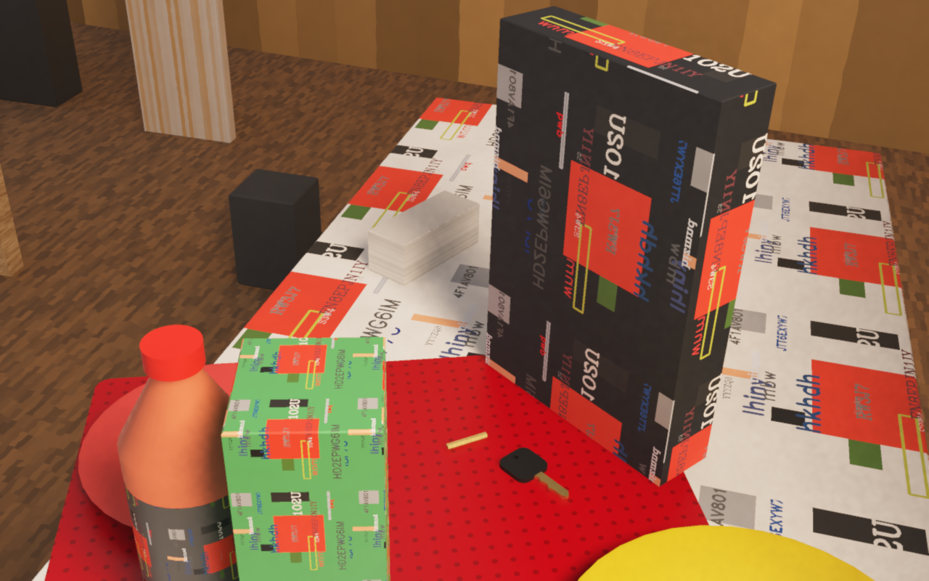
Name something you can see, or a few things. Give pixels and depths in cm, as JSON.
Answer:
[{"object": "block", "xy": [423, 237], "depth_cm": 92.3}]

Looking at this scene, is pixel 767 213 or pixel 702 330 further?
pixel 767 213

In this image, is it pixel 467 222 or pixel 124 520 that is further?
pixel 467 222

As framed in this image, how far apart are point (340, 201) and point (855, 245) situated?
162.9 cm

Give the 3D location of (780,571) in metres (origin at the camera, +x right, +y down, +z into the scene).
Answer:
(0.192, 0.170, 0.630)

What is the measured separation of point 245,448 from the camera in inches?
17.84

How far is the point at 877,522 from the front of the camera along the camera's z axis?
0.686 meters

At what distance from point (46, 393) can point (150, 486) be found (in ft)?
4.708

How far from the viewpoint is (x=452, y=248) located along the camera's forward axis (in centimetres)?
96.7

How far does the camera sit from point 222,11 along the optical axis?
102.19 inches

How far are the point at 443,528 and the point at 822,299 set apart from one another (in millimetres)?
443

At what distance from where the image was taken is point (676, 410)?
2.225 ft

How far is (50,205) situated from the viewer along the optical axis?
95.64 inches

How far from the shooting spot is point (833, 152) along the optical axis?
47.36 inches

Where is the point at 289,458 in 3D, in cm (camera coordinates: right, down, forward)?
(-7.7, 7.4, 45.7)

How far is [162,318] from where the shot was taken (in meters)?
2.036

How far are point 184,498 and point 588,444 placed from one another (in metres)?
0.325

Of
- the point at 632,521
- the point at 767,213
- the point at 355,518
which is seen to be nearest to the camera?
the point at 355,518
